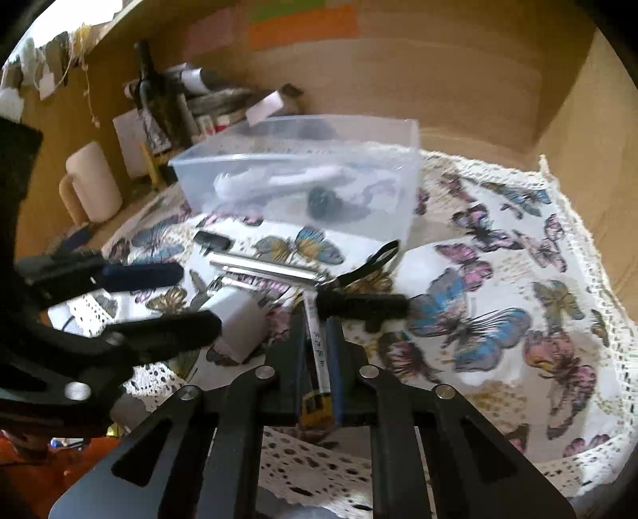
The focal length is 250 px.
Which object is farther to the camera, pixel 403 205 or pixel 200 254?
pixel 200 254

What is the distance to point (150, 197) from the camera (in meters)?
0.365

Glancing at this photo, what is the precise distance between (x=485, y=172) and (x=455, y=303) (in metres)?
0.247

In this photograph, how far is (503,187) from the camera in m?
0.255

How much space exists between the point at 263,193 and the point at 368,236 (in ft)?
0.335

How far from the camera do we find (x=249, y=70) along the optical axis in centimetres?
35.7

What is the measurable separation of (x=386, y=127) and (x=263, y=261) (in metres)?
0.234

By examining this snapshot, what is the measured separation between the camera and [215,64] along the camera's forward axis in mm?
355

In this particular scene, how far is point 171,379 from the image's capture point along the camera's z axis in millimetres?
131

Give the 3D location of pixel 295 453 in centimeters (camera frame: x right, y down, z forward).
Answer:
(-0.9, 9.3, 9.5)

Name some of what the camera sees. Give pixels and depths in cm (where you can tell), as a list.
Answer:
- mug [92, 184]
- thin tube [318, 351]: 11.0 cm

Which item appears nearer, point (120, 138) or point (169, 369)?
point (169, 369)

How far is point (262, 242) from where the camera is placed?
0.220m

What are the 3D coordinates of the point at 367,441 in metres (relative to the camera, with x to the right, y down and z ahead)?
(0.027, 0.086, 0.096)

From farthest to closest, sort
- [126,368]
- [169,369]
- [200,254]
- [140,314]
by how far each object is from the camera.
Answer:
[200,254], [140,314], [169,369], [126,368]

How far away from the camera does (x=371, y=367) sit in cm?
8.1

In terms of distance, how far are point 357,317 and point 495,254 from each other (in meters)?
0.148

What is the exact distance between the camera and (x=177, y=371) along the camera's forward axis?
5.36 inches
